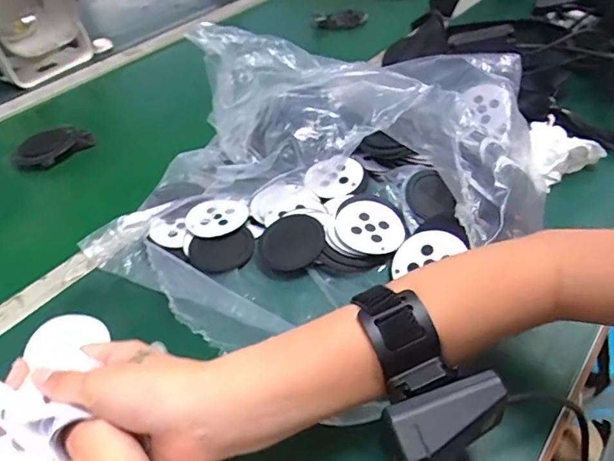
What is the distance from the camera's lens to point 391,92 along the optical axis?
493 mm

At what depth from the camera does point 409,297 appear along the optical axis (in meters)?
0.280

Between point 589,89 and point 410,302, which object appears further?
point 589,89

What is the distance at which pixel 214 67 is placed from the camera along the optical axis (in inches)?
21.61

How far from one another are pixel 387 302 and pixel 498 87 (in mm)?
375

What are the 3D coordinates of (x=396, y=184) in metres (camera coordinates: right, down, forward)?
(0.090, -0.047, 0.504)

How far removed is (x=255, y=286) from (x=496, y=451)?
9.08 inches

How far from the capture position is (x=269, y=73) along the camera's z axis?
0.518 meters

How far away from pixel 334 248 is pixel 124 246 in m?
0.203

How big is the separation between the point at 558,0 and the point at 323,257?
0.640 metres

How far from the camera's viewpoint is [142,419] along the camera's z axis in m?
0.264

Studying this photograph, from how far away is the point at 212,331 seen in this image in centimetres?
38.9

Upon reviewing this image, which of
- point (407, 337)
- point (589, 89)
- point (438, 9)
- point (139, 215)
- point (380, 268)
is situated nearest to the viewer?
point (407, 337)

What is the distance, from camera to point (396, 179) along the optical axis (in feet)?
1.664

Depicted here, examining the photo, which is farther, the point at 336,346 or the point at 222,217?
the point at 222,217

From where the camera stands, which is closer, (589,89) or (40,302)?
(40,302)

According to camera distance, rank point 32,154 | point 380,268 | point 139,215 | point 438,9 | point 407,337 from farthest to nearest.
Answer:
point 438,9, point 32,154, point 139,215, point 380,268, point 407,337

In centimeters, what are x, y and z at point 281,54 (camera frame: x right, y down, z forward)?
(-2.7, -18.6, 52.6)

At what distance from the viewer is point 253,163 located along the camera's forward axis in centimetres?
51.6

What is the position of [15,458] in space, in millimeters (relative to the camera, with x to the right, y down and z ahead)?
(-149, 116, 255)

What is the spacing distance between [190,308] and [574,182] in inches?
15.50

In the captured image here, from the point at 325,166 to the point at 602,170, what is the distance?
0.922 feet

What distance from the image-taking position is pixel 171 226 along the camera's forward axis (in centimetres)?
51.1
